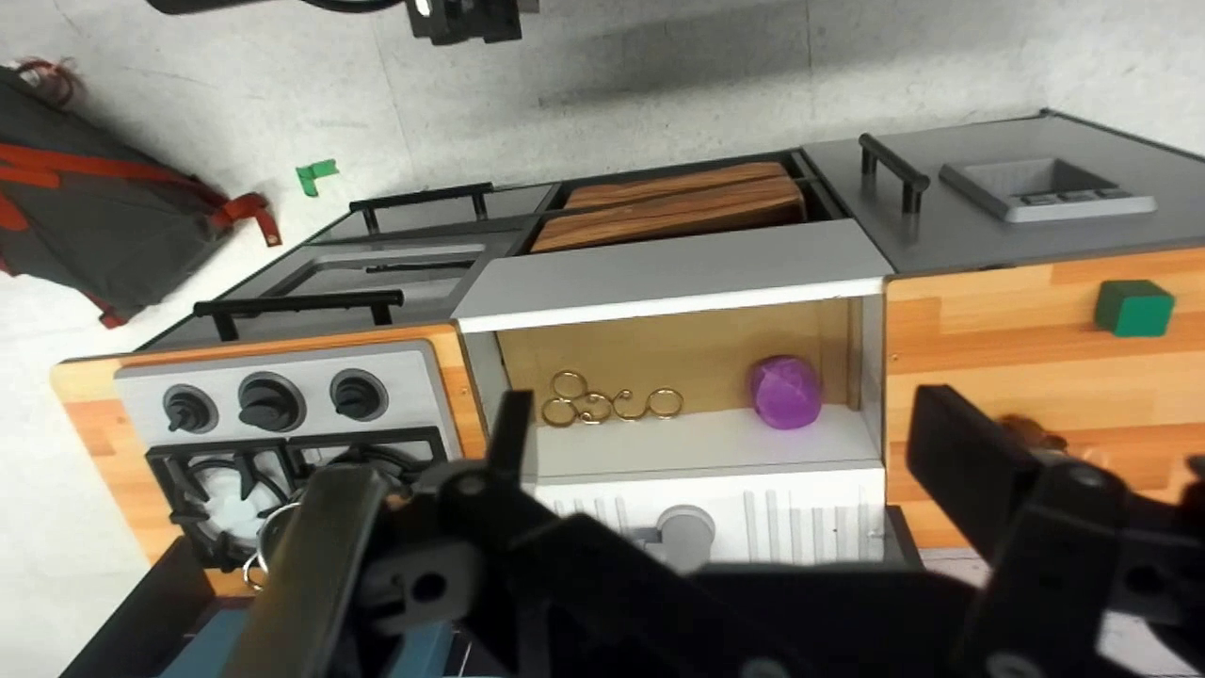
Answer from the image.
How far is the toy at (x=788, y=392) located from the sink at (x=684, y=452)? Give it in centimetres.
The segment joining the toy at (x=788, y=392) and the sink at (x=684, y=452) has a length of 10.7 cm.
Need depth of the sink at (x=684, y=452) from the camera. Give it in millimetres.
The sink at (x=684, y=452) lies at roughly 627 mm from the camera.
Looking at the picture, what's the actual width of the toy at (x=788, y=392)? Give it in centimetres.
Width-wise, the toy at (x=788, y=392) comes in at 6.5 cm.
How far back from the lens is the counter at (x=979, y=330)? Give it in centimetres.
Measured from the camera, the counter at (x=979, y=330) is 50.1 cm away.
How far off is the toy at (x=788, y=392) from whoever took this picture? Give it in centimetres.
Along the camera's viewing axis, the toy at (x=788, y=392) is 61.7 cm out.
